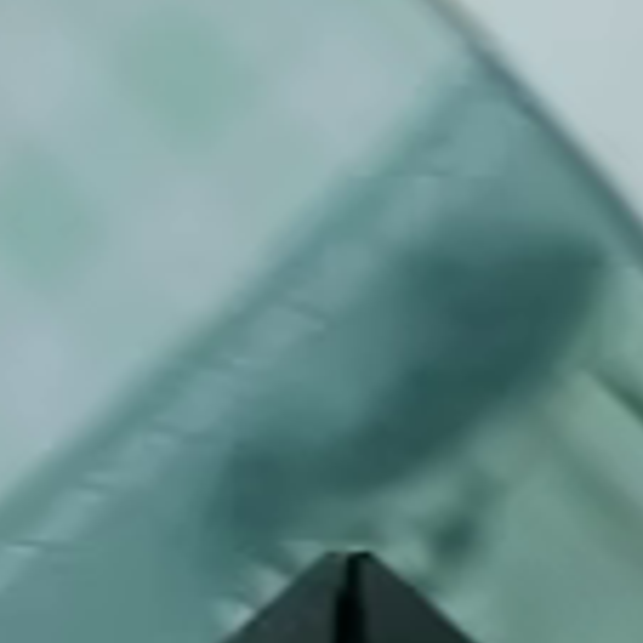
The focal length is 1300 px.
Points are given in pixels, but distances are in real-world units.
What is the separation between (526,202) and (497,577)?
138mm

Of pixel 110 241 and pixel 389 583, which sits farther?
pixel 110 241

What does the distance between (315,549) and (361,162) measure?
0.476ft

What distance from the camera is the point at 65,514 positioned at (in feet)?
1.630

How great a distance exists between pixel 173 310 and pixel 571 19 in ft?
0.592

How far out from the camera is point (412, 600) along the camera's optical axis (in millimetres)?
174

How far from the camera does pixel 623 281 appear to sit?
47.1 cm

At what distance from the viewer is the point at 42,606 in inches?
19.65

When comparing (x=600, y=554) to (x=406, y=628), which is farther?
(x=600, y=554)

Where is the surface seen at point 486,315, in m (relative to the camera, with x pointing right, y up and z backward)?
(0.060, 0.002, -0.477)

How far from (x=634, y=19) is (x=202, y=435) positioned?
0.219 meters

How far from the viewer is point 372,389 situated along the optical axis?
1.582 feet

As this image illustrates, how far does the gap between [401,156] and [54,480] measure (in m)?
0.180

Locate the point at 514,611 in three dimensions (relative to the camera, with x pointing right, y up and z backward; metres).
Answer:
(0.071, -0.107, -0.477)

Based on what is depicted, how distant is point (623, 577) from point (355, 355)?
12.7cm

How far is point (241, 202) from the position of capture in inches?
19.14

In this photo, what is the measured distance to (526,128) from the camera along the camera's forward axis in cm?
47.5

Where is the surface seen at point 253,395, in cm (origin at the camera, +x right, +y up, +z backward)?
(-2.5, -2.8, -48.6)

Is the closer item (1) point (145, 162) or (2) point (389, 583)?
(2) point (389, 583)

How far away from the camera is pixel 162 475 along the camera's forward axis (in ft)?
1.609

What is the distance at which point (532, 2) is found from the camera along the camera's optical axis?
1.556 ft
